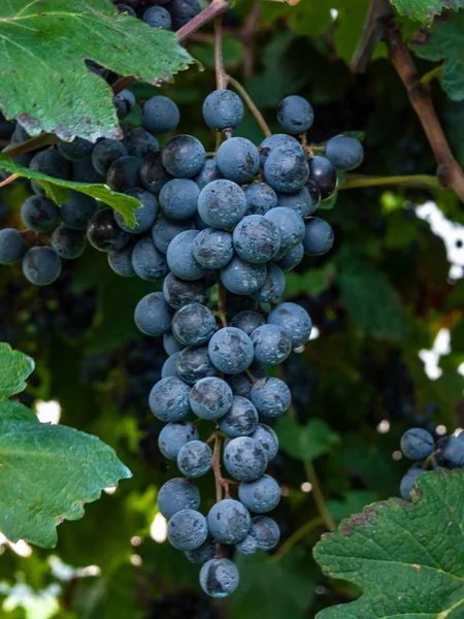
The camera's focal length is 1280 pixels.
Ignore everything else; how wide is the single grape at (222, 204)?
1.6 cm
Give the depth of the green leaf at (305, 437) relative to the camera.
73.9 cm
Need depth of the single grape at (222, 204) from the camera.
41.1 cm
